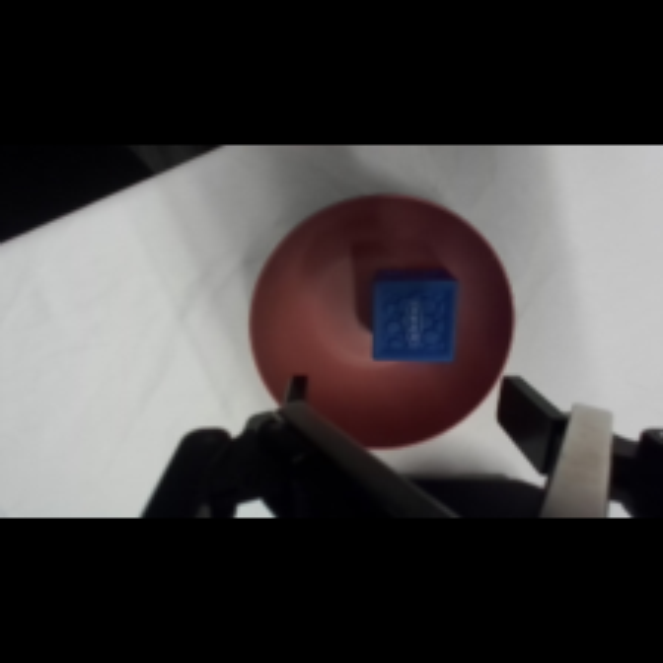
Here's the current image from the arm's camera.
[request] Please compute the straight-line distance between the spot at (324, 161) and the spot at (617, 220). I need it in millimeters.
[reply] Around 223 millimetres.
[request] How far would I have to move to get from the spot at (415, 190) to the spot at (182, 199) in a straight line? I need it in millimeters.
[reply] I get 174 millimetres.
[request] What is the depth value of the spot at (534, 211)? I need it in millimeters.
[reply] Around 267 millimetres.
[request] Please tell me the depth of the spot at (572, 386) as seen from the camera. I need it in millimeters.
[reply] Looks like 300 millimetres.
[request] i need the depth for the spot at (324, 161)
I need it in millimeters.
[reply] 260 millimetres from the camera.
